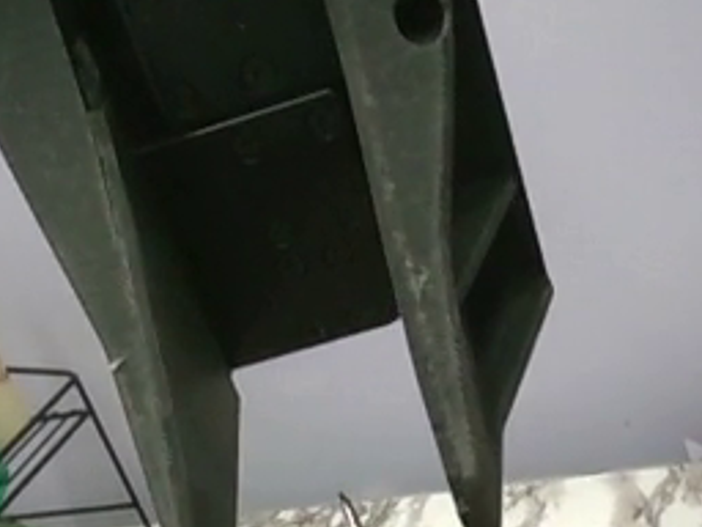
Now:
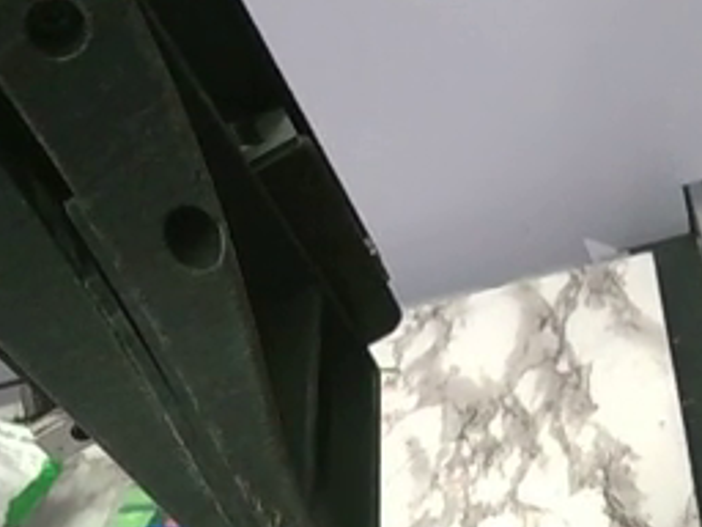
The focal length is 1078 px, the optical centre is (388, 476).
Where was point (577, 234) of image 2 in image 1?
[678, 435]
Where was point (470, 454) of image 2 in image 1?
out of view
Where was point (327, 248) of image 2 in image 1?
moved
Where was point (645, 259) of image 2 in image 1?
out of view
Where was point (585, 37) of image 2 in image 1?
out of view
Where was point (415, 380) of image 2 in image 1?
out of view
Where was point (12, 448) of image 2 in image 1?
out of view
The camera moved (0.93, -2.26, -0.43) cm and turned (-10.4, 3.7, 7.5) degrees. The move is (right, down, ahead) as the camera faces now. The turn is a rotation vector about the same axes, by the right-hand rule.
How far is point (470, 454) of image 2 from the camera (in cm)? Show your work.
Same point in image 1: out of view, so can't triangulate
Depth by eye: about 68.4 cm
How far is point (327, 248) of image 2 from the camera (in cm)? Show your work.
Same point in image 1: it moved, so can't triangulate
Depth by eye: about 19.7 cm
